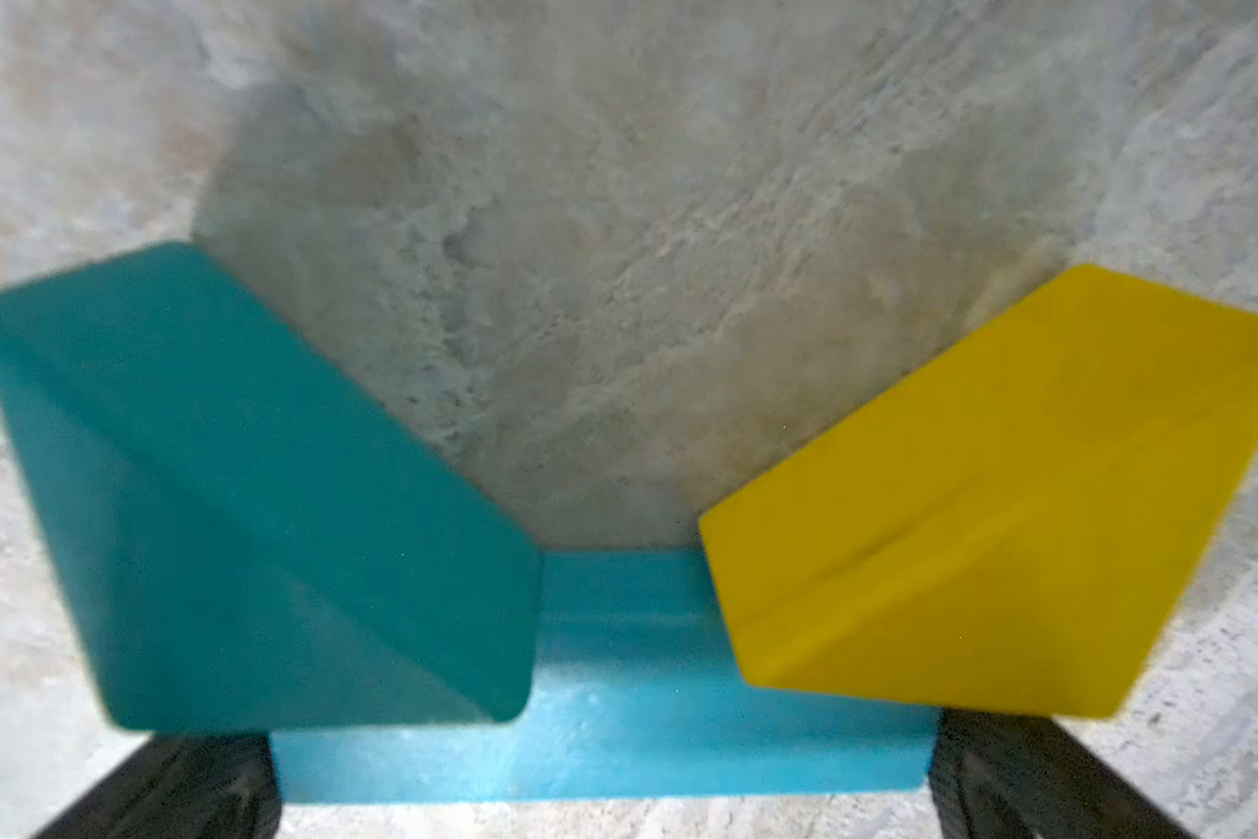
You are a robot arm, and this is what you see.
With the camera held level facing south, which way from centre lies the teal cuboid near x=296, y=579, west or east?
east
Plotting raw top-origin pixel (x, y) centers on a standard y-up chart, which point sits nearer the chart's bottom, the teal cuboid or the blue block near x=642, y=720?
the teal cuboid
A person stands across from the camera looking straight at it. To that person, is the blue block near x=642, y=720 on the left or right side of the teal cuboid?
left
